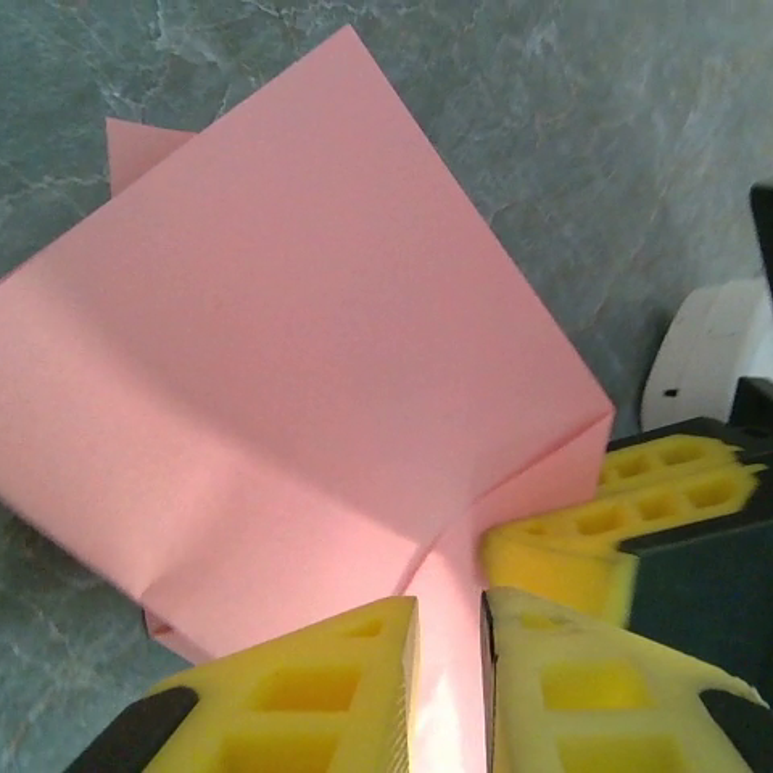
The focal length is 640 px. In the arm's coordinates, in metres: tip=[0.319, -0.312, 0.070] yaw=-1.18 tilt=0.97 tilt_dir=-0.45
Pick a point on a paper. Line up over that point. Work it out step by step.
Paper: pixel (266, 390)
Where the gripper would land: (268, 582)
Gap right in the picture ≈ -0.005 m
Gap up in the picture ≈ 0.039 m
Picture right, in the arm's axes = (cos(yaw), sin(yaw)) = (cos(-1.18), sin(-1.18)) = (0.381, -0.925)
Picture up, in the arm's axes = (-sin(yaw), cos(yaw)) = (0.925, 0.381)
Move = gap right × picture right + gap up × picture up = -0.005 × (0.381, -0.925) + 0.039 × (0.925, 0.381) = (0.034, 0.019) m
Target = tip + move = (0.319, -0.312) + (0.034, 0.019) = (0.353, -0.293) m
Length of the move = √(0.034² + 0.019²) = 0.039 m
Lined up before the move (within 0.02 m)? 0.039 ≥ 0.02, so no
